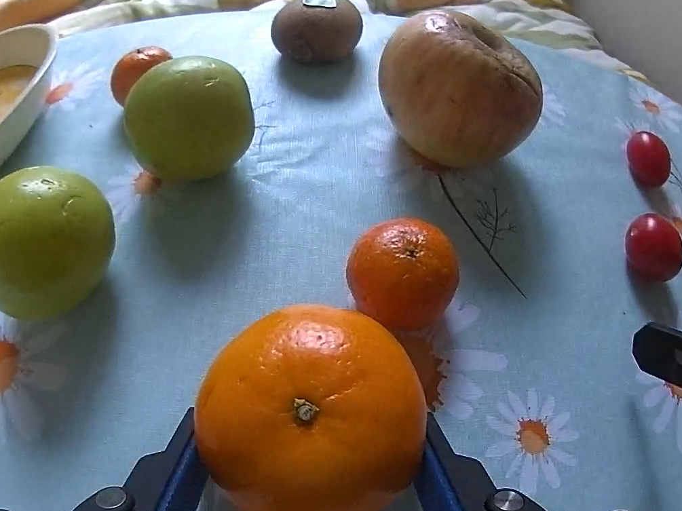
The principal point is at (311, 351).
Can you work out the 3D position of the wrinkled brown apple relative to the camera? Please use x right, y down, z forward and give the numbers in centimetres.
(5.4, -7.7, 12.8)

What is the camera-relative position of the kiwi, in centimetres, with the axes x right, y down, z forward?
(0.0, -14.6, 18.3)

